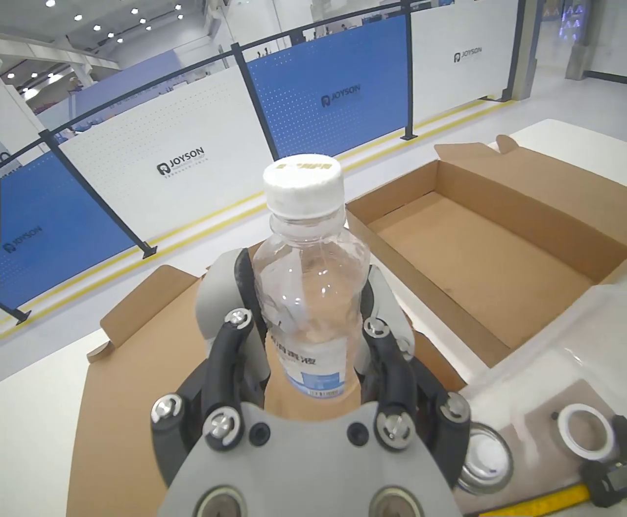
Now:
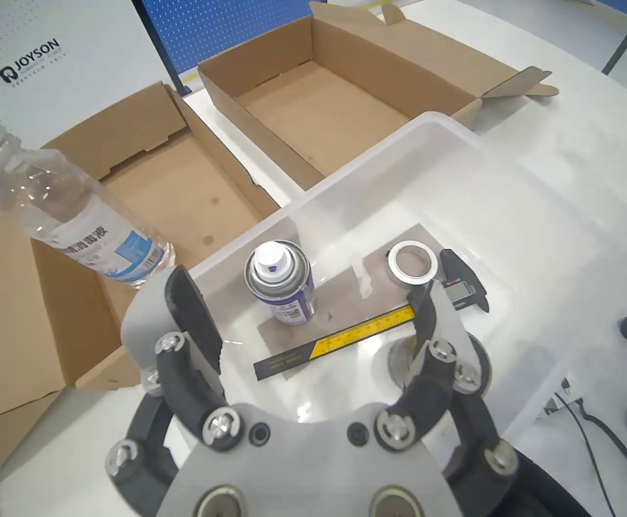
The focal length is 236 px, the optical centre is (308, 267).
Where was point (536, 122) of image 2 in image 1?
out of view
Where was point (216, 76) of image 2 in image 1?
[356, 210]
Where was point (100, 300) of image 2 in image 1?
hidden
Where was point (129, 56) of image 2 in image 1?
[251, 165]
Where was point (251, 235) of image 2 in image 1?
hidden
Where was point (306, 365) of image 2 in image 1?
out of view
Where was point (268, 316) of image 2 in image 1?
hidden
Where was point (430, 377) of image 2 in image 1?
on the gripper
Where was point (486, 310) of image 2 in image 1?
out of view
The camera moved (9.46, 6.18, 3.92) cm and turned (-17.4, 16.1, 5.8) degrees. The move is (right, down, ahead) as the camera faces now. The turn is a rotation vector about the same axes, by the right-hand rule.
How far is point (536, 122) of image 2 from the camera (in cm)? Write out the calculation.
In image 1: out of view, so can't triangulate
Depth by eye: about 32.8 cm
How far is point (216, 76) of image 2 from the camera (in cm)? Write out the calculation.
In image 1: (356, 210)
Lens distortion: too large to triangulate
Depth by eye: about 34.1 cm
